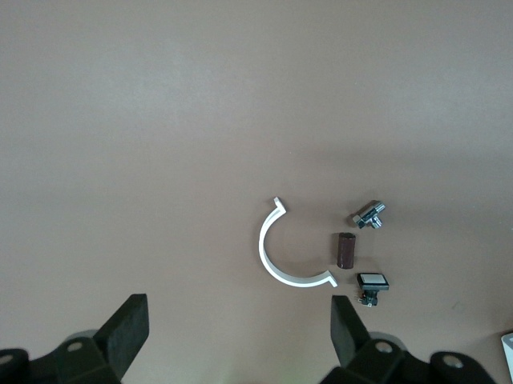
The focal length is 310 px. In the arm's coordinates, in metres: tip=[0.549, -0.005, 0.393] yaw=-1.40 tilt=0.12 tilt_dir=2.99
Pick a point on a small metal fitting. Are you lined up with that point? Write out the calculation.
Small metal fitting: at (369, 216)
Spot straight below the gripper: (261, 184)
Gap right in the image: about 0.187 m
Gap up in the image: about -0.055 m
Image right, in the arm's axes = (cos(yaw), sin(yaw)) = (cos(-1.40), sin(-1.40)) = (0.170, -0.985)
Image up, in the arm's axes = (-sin(yaw), cos(yaw)) = (0.985, 0.170)
Move = gap right * image right + gap up * image up = 0.187 * (0.170, -0.985) + (-0.055) * (0.985, 0.170) = (-0.022, -0.194) m
Goal = tip + move = (0.549, -0.005) + (-0.022, -0.194) = (0.527, -0.199) m
Distance to move = sqrt((-0.022)^2 + (-0.194)^2) = 0.195 m
Lined up (within 0.02 m)? 0.195 >= 0.02, so no
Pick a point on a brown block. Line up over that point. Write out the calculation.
Brown block: at (346, 250)
Spot straight below the gripper: (261, 184)
Gap right in the image: about 0.150 m
Gap up in the image: about -0.116 m
Image right, in the arm's axes = (cos(yaw), sin(yaw)) = (cos(-1.40), sin(-1.40)) = (0.170, -0.985)
Image up, in the arm's axes = (-sin(yaw), cos(yaw)) = (0.985, 0.170)
Move = gap right * image right + gap up * image up = 0.150 * (0.170, -0.985) + (-0.116) * (0.985, 0.170) = (-0.089, -0.167) m
Goal = tip + move = (0.549, -0.005) + (-0.089, -0.167) = (0.460, -0.172) m
Distance to move = sqrt((-0.089)^2 + (-0.167)^2) = 0.189 m
Lined up to begin with (within 0.02 m)? 0.189 >= 0.02, so no
